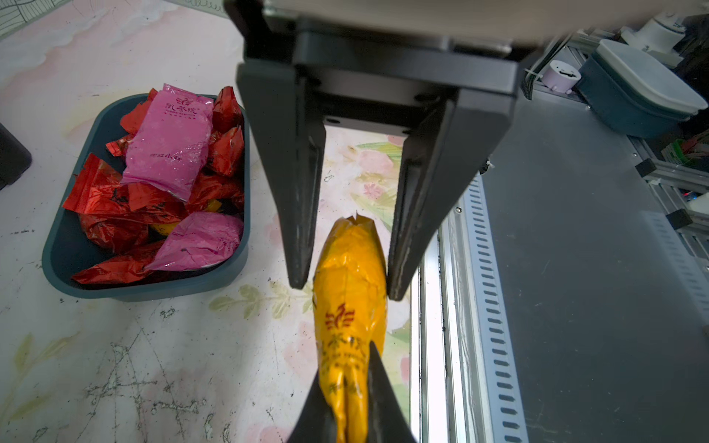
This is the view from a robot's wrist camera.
> What's the z-distance of point 628,340 from the camera? A rough figure will do.
34 cm.
> How distant is point 605,186 from the worktop located at 153,364? A rough figure will do.
77 cm.
> At what distance from the camera does point 605,186 appear? A rough figure will do.
49 cm.
> Give me the depth of the worktop located at 153,364. A rough figure will do.
24 cm.
> Does point 92,186 lie beyond 10 cm of the camera? Answer yes or no.
Yes.
> Is it point 56,367 or point 520,304 that's closer to the camera?
Point 56,367.
